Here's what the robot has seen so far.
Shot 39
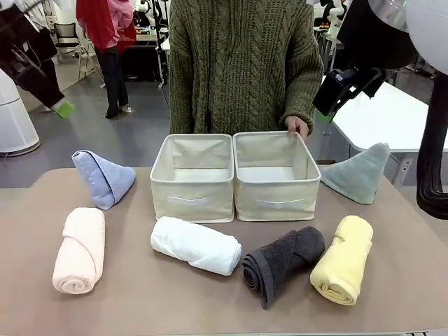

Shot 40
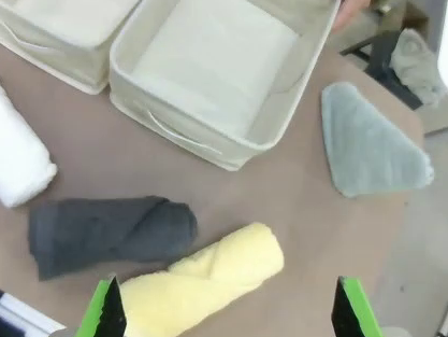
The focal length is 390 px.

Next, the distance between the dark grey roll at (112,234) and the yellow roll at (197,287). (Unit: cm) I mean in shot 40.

Roughly 12.0 cm in a straight line.

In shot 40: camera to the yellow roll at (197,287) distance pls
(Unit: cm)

45.8 cm.

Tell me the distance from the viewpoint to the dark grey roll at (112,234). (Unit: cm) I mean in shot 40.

I'd estimate 44.4 cm.

